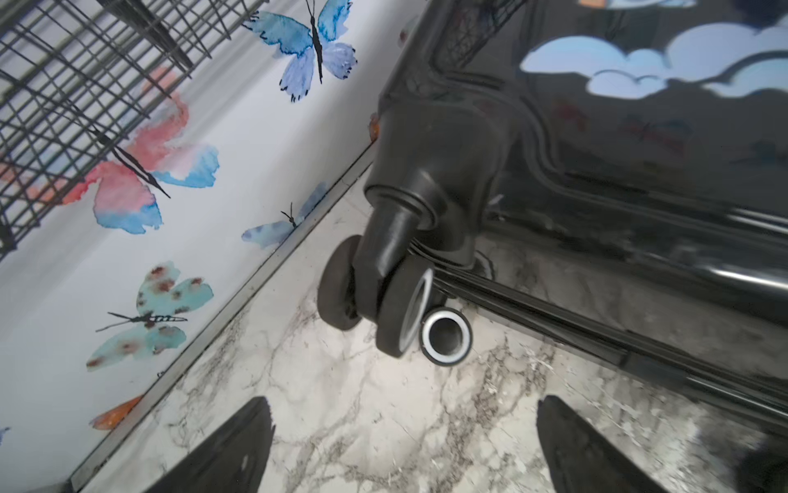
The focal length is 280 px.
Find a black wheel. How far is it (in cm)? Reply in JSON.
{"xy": [447, 334], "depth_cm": 30.0}
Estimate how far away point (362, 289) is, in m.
0.15
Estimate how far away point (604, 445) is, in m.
0.07
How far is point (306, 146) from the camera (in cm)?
36.0
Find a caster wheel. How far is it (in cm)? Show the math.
Position in the image: (337, 312)
Edges: (339, 245), (339, 328)
Size in pixels = 328 - 245 = 83 px
True size ≈ 4.5 cm
Depth = focal length · true size / size in pixels = 280 · 4.5 / 83 = 15.2 cm
